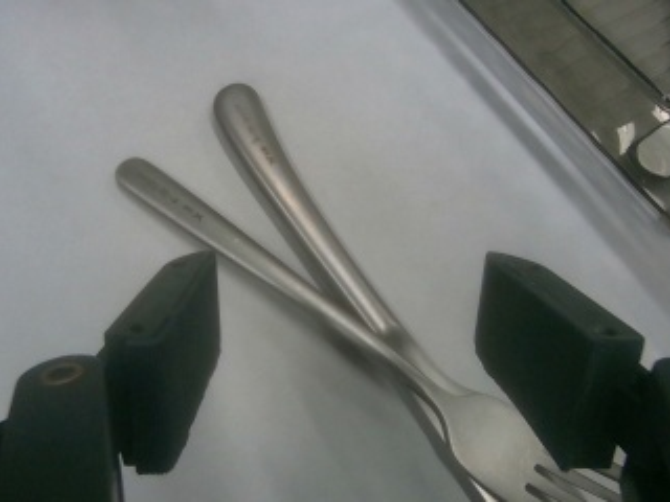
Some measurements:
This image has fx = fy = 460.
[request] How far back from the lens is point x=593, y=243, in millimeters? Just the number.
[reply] 162
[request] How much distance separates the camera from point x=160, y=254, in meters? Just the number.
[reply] 0.146
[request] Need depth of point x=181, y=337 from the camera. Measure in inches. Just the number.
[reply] 2.8
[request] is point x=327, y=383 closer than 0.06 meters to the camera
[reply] no
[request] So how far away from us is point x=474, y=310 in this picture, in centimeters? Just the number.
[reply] 15.0
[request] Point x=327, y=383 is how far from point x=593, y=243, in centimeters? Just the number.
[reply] 10.4
